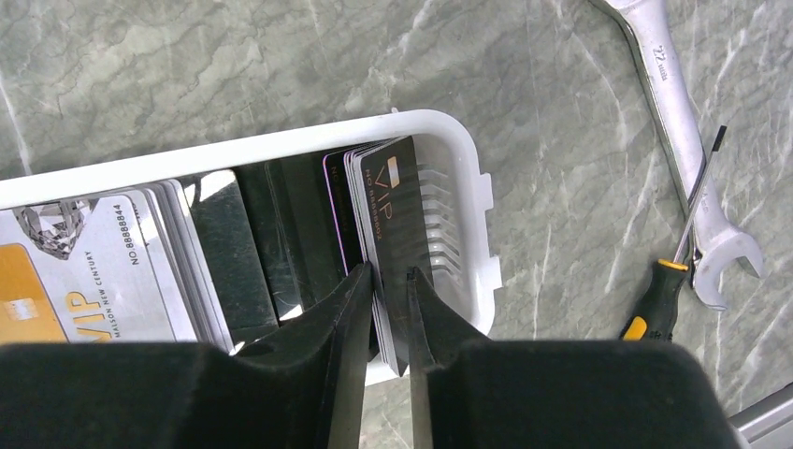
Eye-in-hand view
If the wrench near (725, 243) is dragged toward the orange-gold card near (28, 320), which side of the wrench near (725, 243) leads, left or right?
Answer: left
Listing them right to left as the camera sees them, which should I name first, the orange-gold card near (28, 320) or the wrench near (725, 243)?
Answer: the wrench
